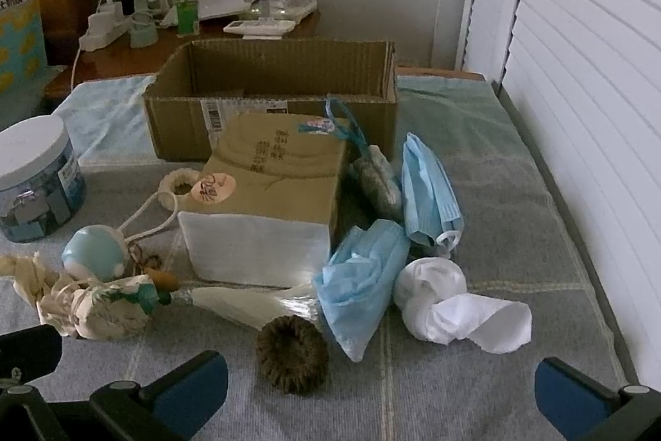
### how far the blue face mask near (432, 217) from the cardboard box near (212, 81)
Measure in cm.
approximately 32.3 cm

### how far the white-lidded jar near (26, 174) from the brown hair scrunchie near (290, 345)
Measure in cm.
approximately 25.0 cm

### width of the brown hair scrunchie? Measure in cm.
approximately 3.9 cm

